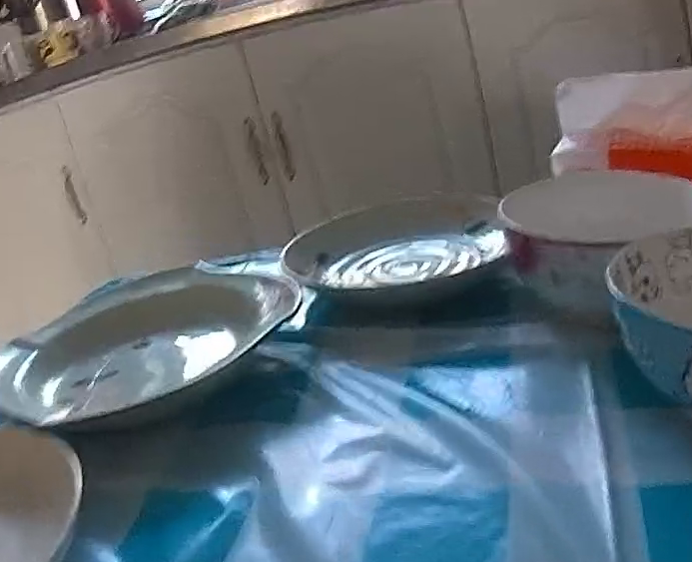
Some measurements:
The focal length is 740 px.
[INFO] small plate in view: Yes
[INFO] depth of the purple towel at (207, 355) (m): Purple towel not visible
[INFO] point (236, 7) observed depth (m): 1.145
[INFO] point (101, 339) distance to camera (m): 0.453
